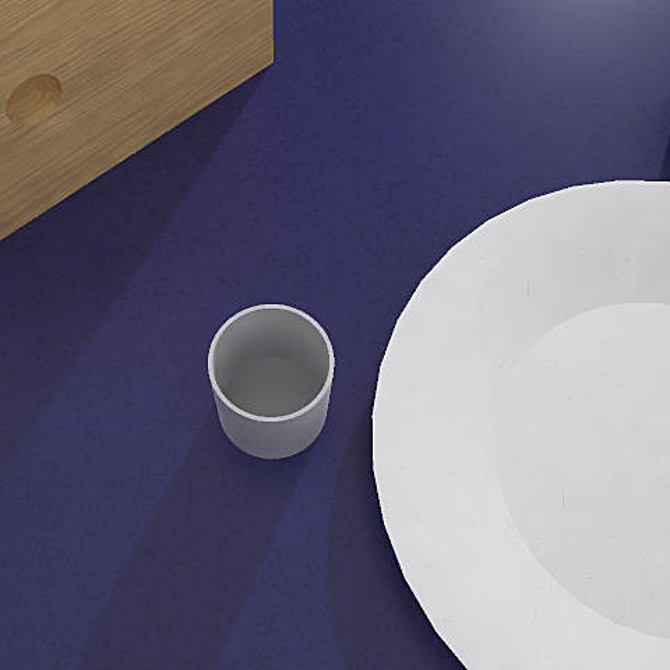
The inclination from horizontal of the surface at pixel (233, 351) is 90 degrees.
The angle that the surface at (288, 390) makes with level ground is 0 degrees.
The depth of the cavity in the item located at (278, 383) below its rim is 0.05 m.
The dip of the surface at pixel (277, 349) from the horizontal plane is 89 degrees.
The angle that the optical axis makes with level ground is 67 degrees.
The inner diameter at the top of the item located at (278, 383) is 0.05 m.
